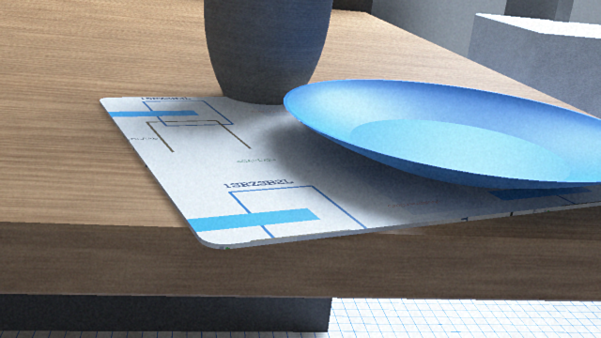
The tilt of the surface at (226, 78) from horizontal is 68°.
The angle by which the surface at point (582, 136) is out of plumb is 65°.
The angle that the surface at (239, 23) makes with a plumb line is 5°.
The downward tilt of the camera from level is 19°.
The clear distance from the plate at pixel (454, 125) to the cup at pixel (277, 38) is 0.5 in.
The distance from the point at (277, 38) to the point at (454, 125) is 4.8 in.
